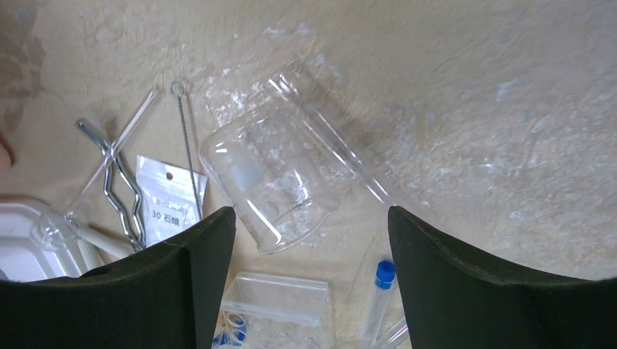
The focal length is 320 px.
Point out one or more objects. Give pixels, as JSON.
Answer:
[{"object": "clear beaker", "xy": [273, 178]}]

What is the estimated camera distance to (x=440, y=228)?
20.2 centimetres

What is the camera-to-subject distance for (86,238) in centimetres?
27.7

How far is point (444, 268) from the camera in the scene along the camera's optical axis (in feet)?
0.281

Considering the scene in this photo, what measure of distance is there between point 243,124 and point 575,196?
0.199m

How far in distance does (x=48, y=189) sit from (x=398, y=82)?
0.994 ft

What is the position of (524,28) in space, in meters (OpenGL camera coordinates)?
(0.100, 0.072, -0.148)

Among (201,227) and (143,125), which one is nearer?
(201,227)

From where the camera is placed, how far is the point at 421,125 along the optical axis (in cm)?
17.8

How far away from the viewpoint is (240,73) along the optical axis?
0.622ft

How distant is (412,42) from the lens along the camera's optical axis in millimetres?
162

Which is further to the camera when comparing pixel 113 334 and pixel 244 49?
pixel 244 49

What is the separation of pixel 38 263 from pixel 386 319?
0.324 metres

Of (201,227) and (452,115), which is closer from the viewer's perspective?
(201,227)

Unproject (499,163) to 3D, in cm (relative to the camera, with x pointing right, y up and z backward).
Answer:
(10.4, 0.9, -17.6)

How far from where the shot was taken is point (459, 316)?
0.078 metres

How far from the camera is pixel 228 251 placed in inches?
5.40

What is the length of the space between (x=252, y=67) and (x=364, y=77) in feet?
0.216
